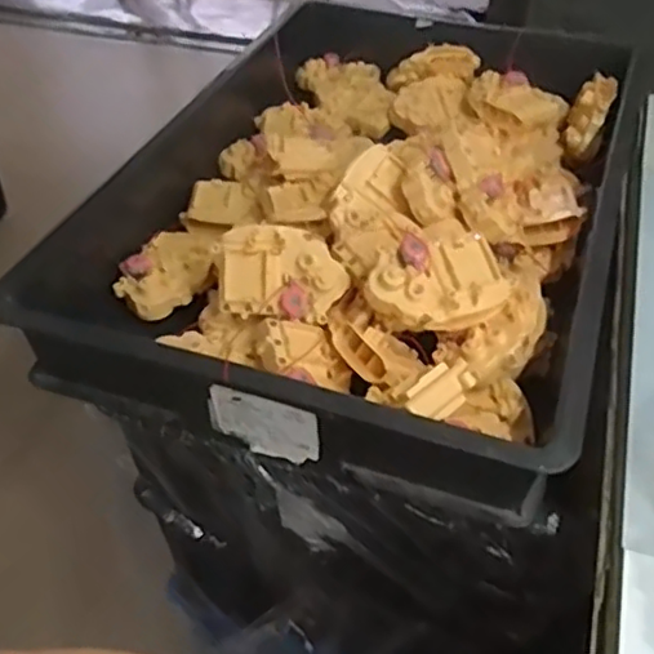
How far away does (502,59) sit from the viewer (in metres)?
0.81

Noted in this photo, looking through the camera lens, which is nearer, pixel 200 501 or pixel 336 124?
pixel 200 501

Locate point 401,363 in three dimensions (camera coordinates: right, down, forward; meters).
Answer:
(0.054, 0.026, 0.544)

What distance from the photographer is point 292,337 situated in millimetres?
556

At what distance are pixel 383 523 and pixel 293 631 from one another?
30.7 cm

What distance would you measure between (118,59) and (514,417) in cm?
180.1

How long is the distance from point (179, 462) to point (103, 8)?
224.9cm

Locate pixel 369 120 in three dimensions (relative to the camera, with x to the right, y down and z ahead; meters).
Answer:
(0.046, -0.220, 0.824)

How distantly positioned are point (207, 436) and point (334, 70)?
51.0cm

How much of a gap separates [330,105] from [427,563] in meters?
0.50

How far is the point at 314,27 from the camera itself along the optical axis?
88.6 centimetres

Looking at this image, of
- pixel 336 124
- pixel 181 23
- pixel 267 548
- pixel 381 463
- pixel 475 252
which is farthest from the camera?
pixel 181 23

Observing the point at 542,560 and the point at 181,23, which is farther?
the point at 181,23

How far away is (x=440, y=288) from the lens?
0.54 metres

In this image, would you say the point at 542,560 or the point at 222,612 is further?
the point at 222,612

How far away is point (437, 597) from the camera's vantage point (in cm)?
62.3

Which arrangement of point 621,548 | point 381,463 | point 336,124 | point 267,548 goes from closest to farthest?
point 621,548
point 381,463
point 267,548
point 336,124

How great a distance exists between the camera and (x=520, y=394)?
0.54 m

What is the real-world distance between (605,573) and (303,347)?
25.4 centimetres

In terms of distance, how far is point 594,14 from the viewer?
6.080ft

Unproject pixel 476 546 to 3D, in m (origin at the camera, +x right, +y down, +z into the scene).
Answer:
(0.106, 0.155, 0.527)

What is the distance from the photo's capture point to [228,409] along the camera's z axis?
52.8 cm

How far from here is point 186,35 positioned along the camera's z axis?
7.874 feet
